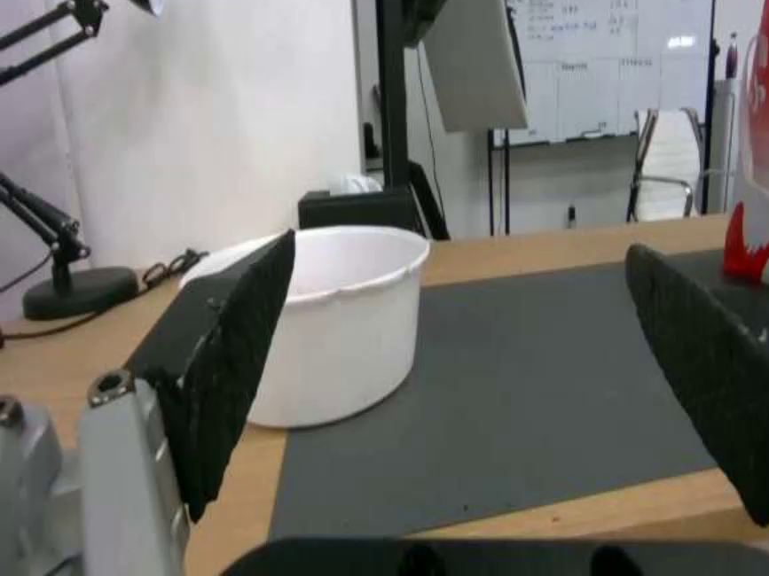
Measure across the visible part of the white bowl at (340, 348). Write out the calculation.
Actual size ≈ 20.3 cm
Endpoints: (321, 422), (373, 228)
Size in the image = √((373 − 321)² + (422 − 228)²) = 201 px
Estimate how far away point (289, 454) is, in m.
0.337
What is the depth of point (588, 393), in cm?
38.5
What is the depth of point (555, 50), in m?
2.836
